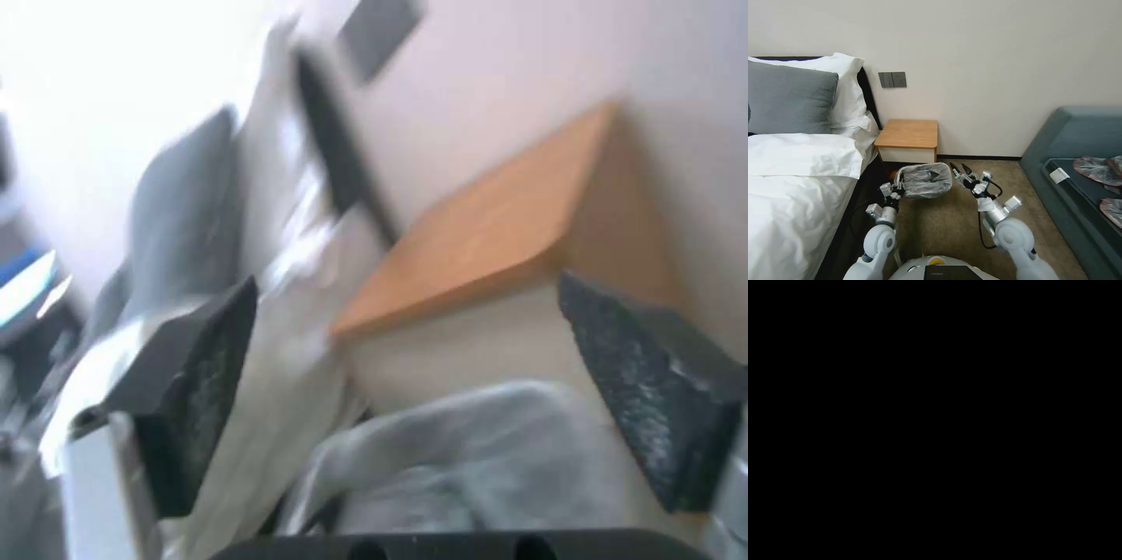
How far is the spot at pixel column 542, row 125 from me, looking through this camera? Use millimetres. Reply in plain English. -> Roughly 614mm from the viewpoint.
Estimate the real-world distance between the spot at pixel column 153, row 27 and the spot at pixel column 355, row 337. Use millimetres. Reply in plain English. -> That's roughly 1030mm.
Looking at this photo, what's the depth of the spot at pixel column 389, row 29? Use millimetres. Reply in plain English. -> About 700mm.
